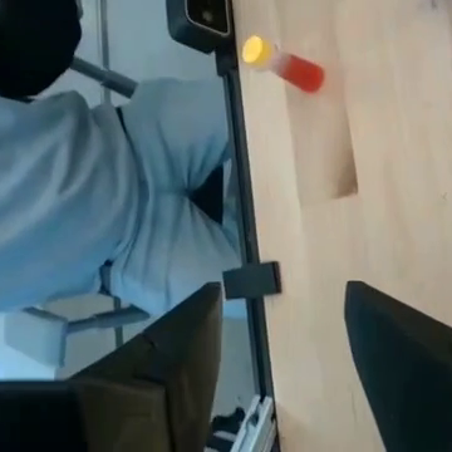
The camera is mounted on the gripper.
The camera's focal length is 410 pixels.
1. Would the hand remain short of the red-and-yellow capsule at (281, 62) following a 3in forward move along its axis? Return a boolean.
True
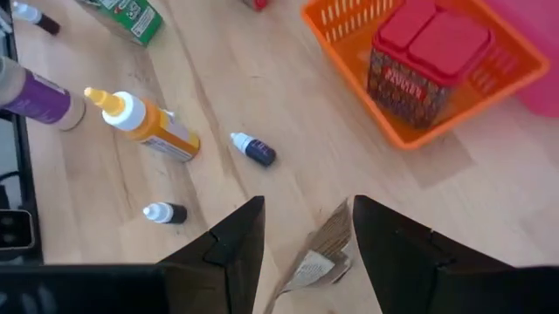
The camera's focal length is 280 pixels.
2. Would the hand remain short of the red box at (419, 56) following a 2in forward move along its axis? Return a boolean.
True
